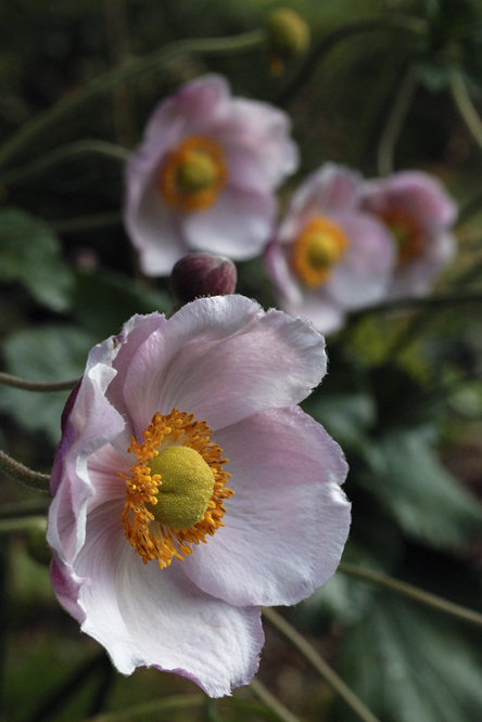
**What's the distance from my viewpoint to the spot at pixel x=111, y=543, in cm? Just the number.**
18.3

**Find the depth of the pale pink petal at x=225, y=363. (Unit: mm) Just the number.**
185

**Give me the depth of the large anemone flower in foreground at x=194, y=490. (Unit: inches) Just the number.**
7.0

